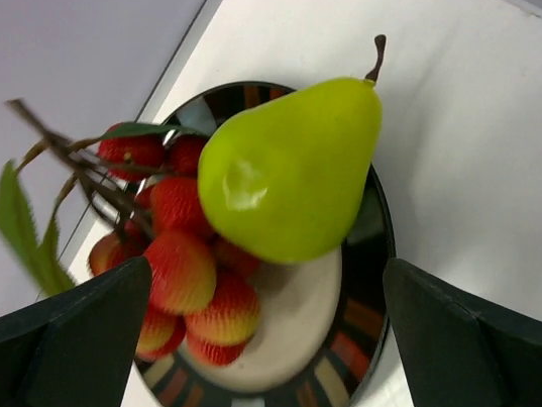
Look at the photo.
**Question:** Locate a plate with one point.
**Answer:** (360, 325)

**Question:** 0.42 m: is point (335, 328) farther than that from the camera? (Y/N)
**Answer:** N

